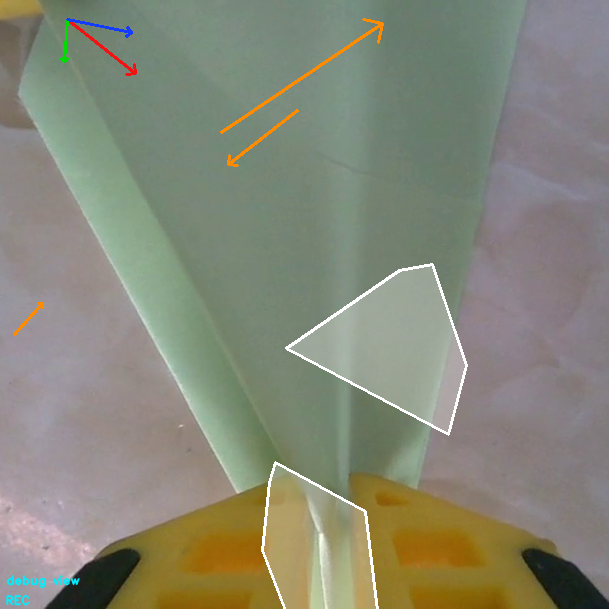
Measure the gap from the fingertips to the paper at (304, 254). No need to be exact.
2 in away.

